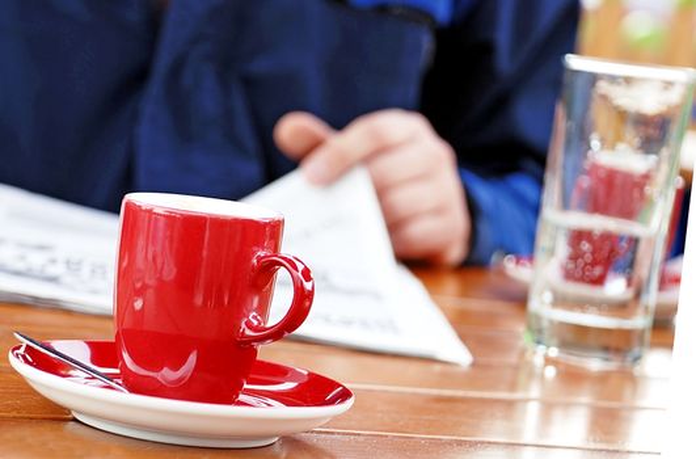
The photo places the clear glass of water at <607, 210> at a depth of 90.8 centimeters.
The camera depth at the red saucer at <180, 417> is 60.7 centimeters.
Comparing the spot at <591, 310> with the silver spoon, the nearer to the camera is the silver spoon.
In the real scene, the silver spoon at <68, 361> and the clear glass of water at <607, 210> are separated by 34.4 centimeters, point to point.
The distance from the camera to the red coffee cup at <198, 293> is 63.7 centimeters.
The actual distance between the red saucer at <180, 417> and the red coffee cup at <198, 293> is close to 5.0 centimeters.
